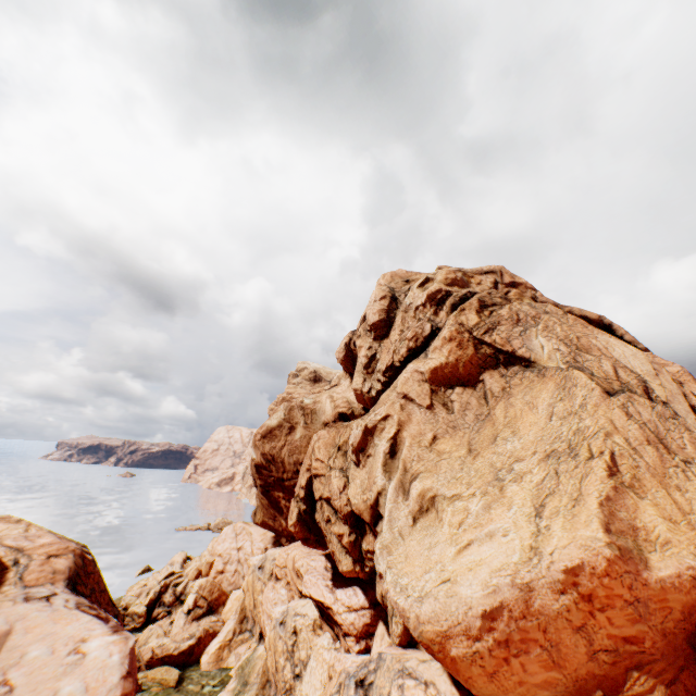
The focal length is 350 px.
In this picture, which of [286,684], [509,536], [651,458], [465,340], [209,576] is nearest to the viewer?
[509,536]

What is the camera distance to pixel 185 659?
33.0m

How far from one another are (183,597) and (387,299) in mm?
43539

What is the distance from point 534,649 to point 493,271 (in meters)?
26.7

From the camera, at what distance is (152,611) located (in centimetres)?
4044

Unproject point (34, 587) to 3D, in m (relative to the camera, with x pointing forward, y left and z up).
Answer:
(16.30, 14.69, -11.23)

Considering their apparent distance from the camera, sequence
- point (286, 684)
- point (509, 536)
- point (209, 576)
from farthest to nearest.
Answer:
point (209, 576), point (286, 684), point (509, 536)

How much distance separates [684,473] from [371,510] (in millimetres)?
13812

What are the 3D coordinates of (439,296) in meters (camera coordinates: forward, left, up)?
(23.92, -6.32, 3.55)

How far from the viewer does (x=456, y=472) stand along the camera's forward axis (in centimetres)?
1616

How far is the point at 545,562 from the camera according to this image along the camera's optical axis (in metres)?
11.9

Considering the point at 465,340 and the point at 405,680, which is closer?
the point at 405,680

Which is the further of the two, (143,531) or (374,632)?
(143,531)

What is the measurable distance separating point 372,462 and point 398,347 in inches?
313

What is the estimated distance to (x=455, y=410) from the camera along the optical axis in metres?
19.6

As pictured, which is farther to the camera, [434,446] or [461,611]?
[434,446]

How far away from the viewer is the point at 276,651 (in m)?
25.4

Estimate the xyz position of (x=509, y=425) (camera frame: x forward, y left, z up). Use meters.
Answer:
(17.78, -8.25, -3.97)

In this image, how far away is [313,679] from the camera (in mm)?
23125

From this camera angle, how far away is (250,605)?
35.9 m

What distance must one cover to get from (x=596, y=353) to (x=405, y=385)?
1199 cm

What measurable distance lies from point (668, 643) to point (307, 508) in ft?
58.9

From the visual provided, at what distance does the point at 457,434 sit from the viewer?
726 inches
